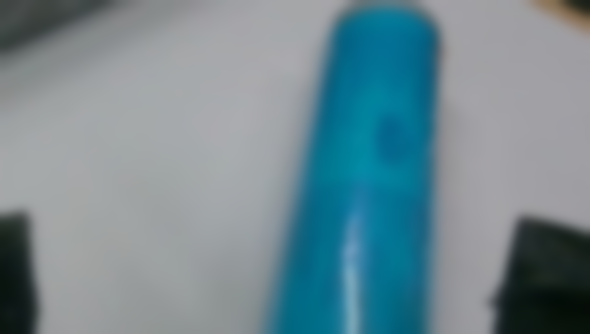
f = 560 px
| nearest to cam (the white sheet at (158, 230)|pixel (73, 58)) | white sheet at (158, 230) |
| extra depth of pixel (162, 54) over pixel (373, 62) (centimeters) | 7 |
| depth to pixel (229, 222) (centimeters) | 26 |
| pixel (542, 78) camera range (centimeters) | 36 |
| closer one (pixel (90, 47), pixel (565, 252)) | pixel (565, 252) |
